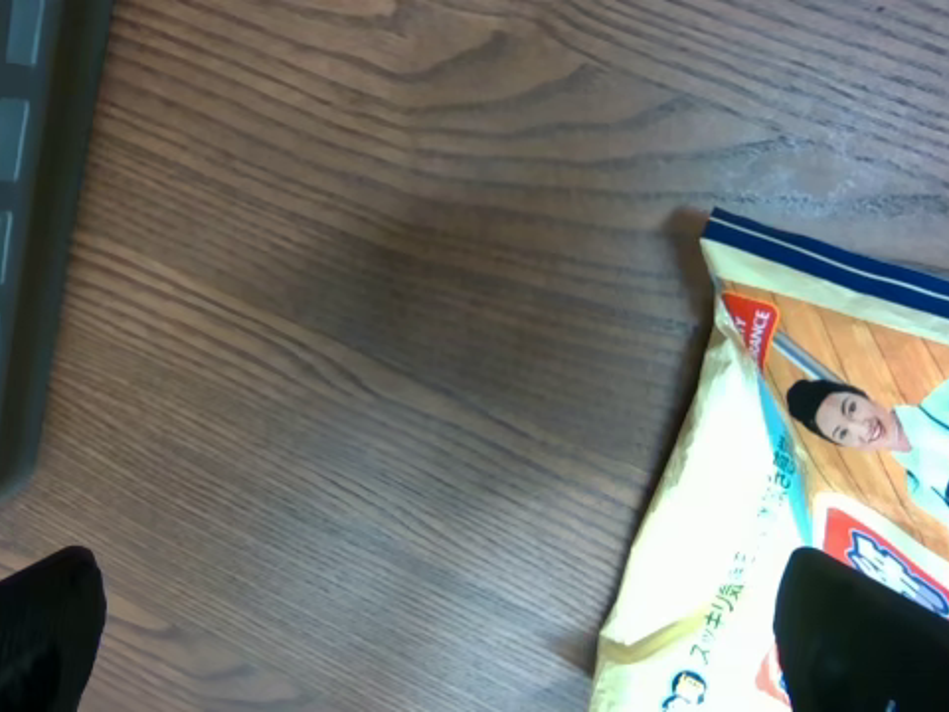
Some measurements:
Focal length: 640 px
Input: if the hand moves 3 inches straight ahead, does it still fall short of the packet
Output: Yes.
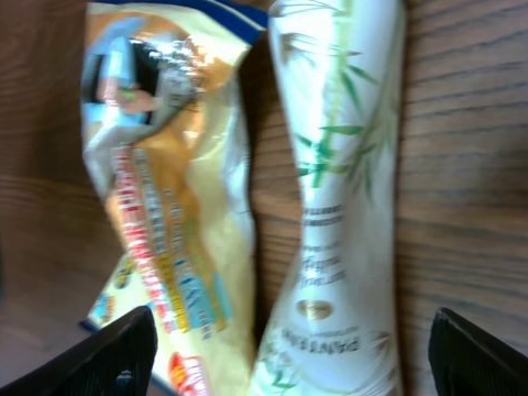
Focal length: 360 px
Input: if the hand moves 5.5 inches straight ahead, does it still fall short of the packet @ (165, 133)
Output: No.
